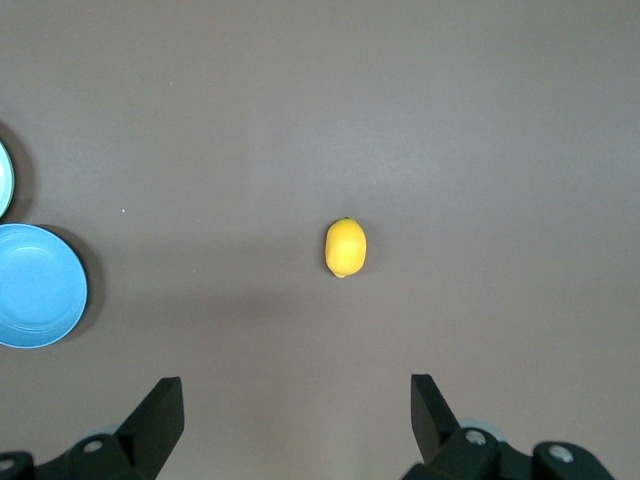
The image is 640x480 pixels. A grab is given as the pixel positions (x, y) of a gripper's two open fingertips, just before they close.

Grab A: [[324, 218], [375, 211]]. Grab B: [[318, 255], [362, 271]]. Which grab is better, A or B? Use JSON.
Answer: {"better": "B", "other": "slips"}

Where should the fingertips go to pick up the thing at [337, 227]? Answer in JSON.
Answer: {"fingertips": [[319, 247], [370, 247]]}

